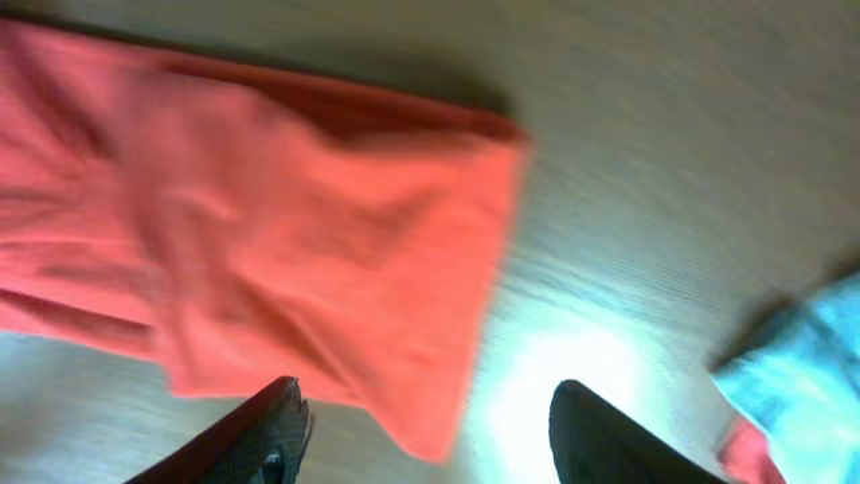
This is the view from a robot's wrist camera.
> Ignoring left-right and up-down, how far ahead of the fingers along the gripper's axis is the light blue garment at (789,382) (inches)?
Approximately 4.4 in.
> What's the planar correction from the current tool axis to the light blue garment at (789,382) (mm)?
It's 199 mm right and 98 mm down in the gripper's frame.
